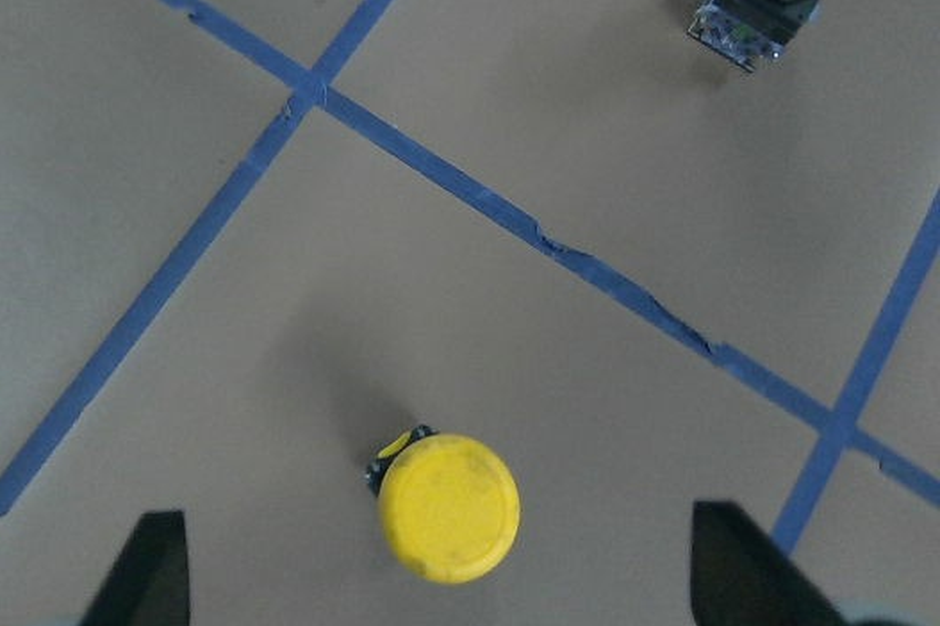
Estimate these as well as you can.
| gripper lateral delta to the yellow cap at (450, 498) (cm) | right: 1 |
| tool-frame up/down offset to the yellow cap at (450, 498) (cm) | down: 3 |
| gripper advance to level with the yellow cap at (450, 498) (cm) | 7 |
